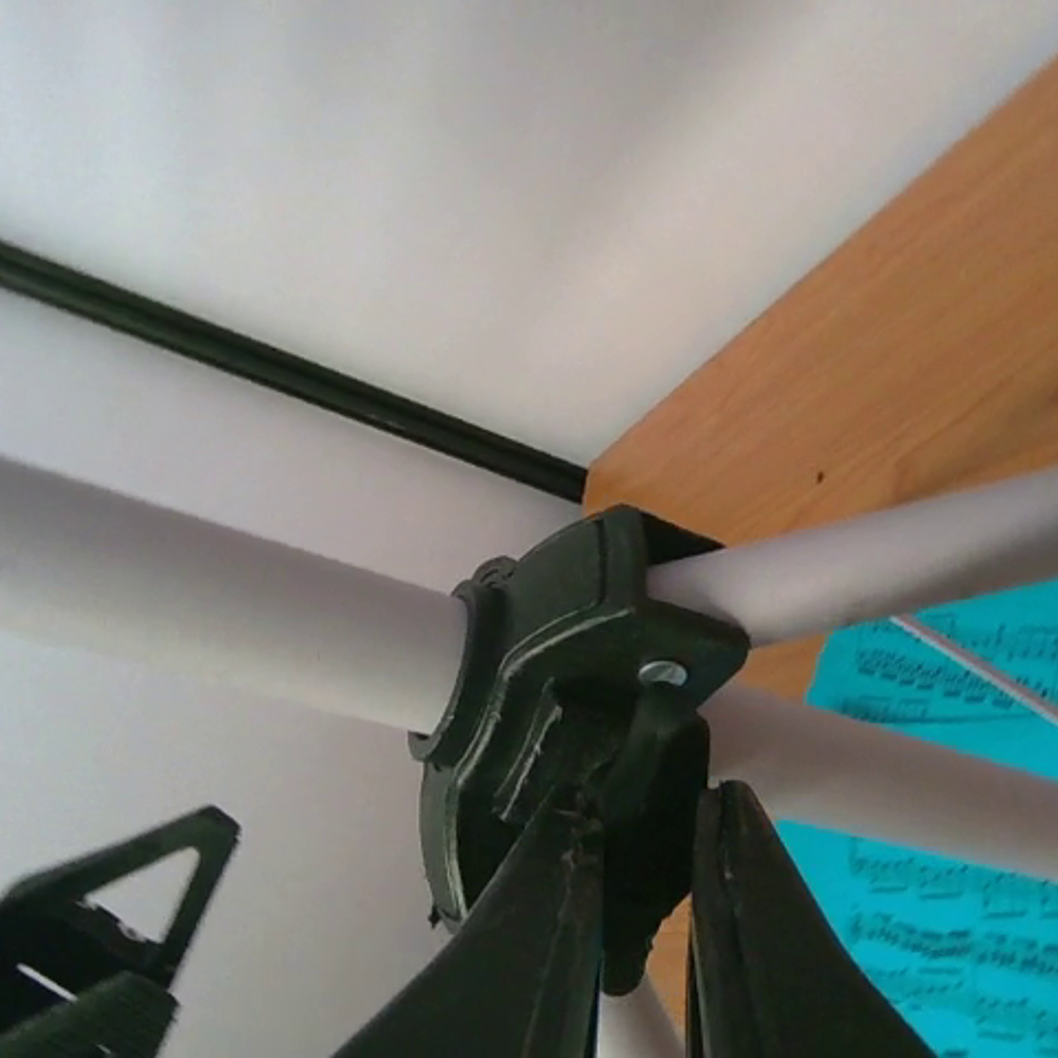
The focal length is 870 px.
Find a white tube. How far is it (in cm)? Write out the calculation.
Location: (45, 556)
Edge pixels: (162, 665), (206, 524)
Span in the image = sqrt((206 - 162)**2 + (665 - 524)**2) = 148 px
True span ~ 1.8 cm
Depth = focal length * true span / span in the image = 870 * 1.8 / 148 = 10.6 cm
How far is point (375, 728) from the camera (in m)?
0.75
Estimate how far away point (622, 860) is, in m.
0.10
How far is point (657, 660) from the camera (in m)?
0.10
